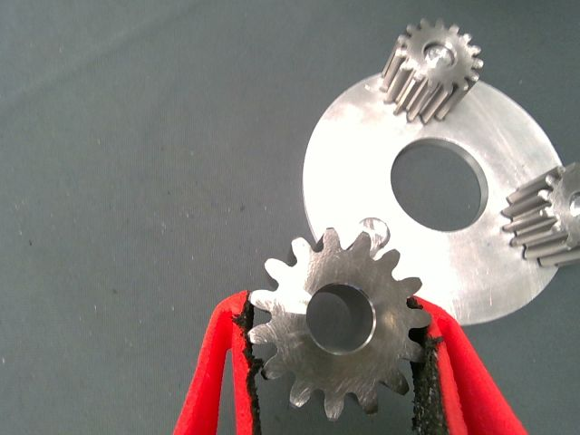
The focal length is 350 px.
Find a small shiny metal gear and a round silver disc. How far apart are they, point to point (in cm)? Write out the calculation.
Small shiny metal gear: pixel (430, 72), depth ≈ 16.1 cm
Round silver disc: pixel (474, 275), depth ≈ 16.1 cm
Difference in the image plane ≈ 9.5 cm
Depth difference = 16.1 - 16.1 = 0.0 cm
Straight-line distance = sqrt(difference in the image plane^2 + depth difference^2) = sqrt(9.5^2 + 0.0^2) = 9.5 cm
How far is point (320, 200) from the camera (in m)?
0.168
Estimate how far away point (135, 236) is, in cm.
16.5
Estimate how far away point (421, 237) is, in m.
0.165
